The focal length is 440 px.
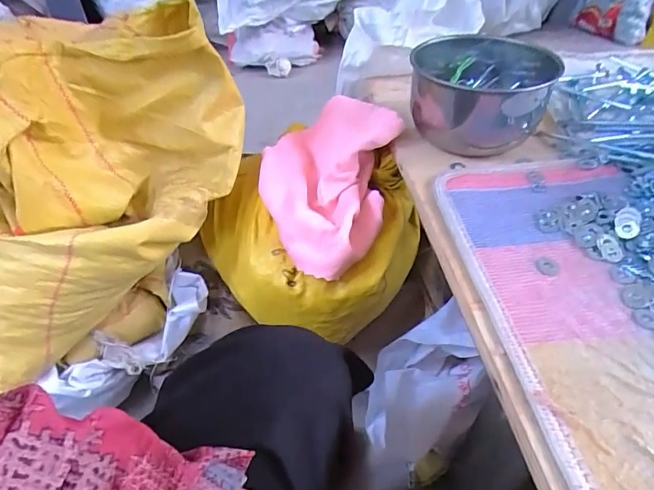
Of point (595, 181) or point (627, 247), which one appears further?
point (595, 181)

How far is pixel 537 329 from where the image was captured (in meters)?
0.341

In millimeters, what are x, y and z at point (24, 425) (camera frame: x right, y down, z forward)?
(-177, 105, 256)

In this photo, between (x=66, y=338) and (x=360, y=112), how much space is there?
0.463 m

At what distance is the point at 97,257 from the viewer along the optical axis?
44.8 cm

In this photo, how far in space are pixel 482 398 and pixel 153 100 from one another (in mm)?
538

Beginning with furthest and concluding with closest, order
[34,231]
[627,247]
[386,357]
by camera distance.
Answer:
[386,357] > [34,231] > [627,247]

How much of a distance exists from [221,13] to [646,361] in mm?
1189

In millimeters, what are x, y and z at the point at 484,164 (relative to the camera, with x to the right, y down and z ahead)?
(188, -96, 522)

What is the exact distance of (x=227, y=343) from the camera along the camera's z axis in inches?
14.71

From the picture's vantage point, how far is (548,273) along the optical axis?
389 mm

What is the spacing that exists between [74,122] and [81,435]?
341 mm

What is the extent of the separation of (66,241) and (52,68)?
172 mm

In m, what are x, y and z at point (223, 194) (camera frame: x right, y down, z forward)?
(-0.124, -0.060, 0.524)

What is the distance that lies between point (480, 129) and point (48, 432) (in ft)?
1.759

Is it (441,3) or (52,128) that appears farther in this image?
(441,3)

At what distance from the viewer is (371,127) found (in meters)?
0.560

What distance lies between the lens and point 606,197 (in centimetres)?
46.3

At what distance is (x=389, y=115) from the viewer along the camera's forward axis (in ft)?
1.798

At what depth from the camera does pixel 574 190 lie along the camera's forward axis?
18.82 inches

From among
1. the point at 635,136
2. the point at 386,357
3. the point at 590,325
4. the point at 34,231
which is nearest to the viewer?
the point at 590,325

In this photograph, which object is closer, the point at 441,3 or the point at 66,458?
the point at 66,458

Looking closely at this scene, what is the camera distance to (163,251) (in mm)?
488
